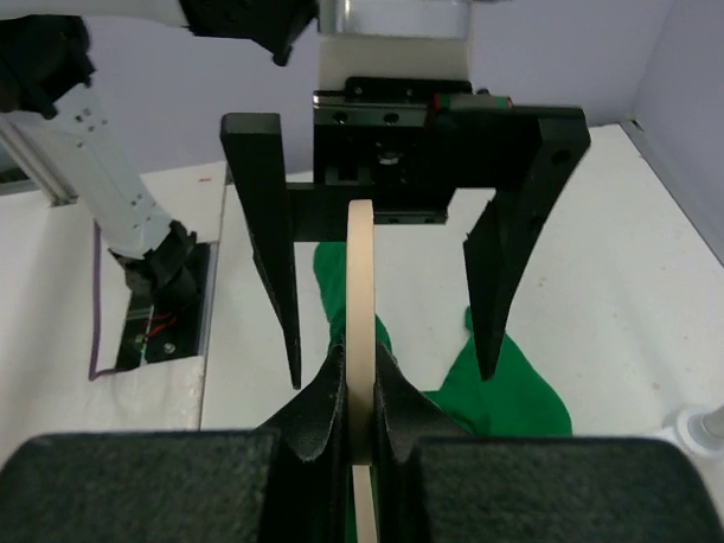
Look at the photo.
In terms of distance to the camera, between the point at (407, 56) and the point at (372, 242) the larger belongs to the point at (407, 56).
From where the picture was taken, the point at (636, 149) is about 76.9 cm away.
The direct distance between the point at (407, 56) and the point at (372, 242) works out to 8.2 cm.
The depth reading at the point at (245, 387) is 58.4 cm.
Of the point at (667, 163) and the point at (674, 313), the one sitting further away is the point at (667, 163).
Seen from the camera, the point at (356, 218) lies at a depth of 12.4 cm.
